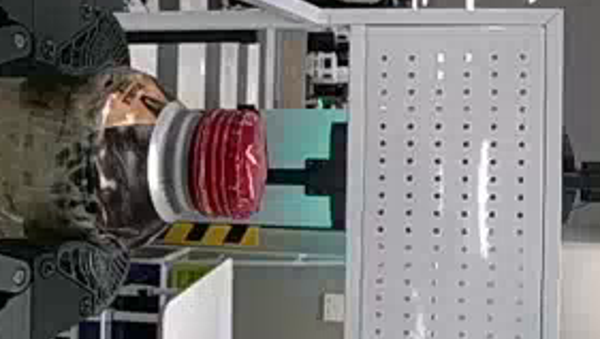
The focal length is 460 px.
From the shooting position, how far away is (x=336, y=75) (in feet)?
29.231

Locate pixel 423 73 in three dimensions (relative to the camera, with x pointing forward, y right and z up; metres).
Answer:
(0.429, 0.115, 0.089)

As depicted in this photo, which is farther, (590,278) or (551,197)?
(590,278)

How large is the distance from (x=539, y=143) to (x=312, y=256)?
1638 millimetres

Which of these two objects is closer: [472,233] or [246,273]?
[472,233]

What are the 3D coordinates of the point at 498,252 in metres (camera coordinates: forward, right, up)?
(0.424, 0.180, -0.076)

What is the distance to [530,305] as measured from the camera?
1.384 feet

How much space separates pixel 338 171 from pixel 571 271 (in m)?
1.302

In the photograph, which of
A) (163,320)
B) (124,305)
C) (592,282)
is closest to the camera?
(163,320)

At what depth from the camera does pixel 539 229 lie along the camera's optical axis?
41.9cm

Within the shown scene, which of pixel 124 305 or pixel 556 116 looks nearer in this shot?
pixel 556 116

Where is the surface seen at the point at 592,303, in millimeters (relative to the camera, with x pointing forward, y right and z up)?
(1983, 1242, -572)

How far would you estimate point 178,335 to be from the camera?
4.014 ft

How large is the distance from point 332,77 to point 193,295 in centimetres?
795.1

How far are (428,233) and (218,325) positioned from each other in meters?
1.293

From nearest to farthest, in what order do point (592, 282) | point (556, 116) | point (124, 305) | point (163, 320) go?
point (556, 116)
point (163, 320)
point (124, 305)
point (592, 282)

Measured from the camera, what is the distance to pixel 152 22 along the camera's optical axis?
47.8 cm

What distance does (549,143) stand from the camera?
41.7 cm

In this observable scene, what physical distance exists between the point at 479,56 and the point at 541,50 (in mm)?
55

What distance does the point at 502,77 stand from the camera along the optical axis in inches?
16.59

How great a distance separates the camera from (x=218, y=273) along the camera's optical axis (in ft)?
5.109

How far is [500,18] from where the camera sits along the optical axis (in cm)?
42.0

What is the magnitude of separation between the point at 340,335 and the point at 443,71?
1887 millimetres
